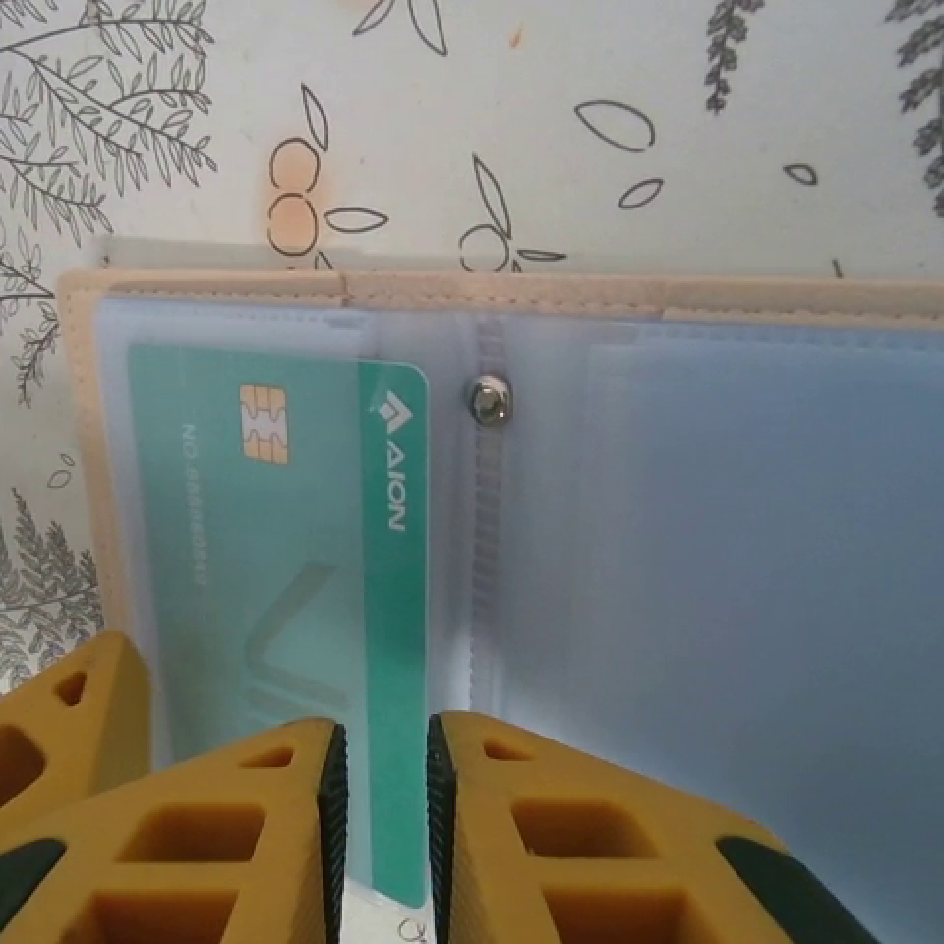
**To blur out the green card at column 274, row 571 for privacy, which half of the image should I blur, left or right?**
left

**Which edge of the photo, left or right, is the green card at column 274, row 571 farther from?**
right

